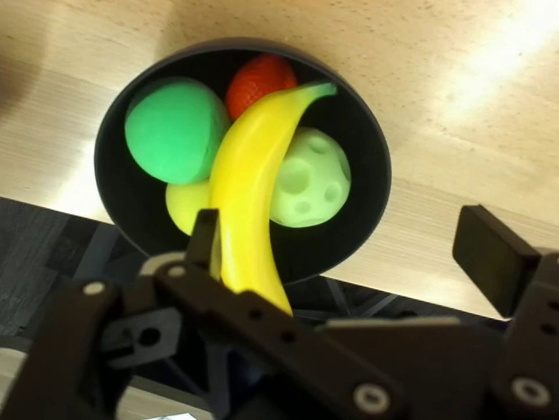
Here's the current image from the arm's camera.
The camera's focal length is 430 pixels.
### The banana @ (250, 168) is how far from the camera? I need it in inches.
8.3 inches

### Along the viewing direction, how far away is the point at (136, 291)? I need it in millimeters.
112 millimeters

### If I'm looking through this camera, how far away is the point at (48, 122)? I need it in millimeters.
301 millimeters

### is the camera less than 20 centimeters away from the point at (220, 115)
no

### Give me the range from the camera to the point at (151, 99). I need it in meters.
0.229 meters

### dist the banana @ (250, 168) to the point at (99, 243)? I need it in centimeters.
121.4 centimeters

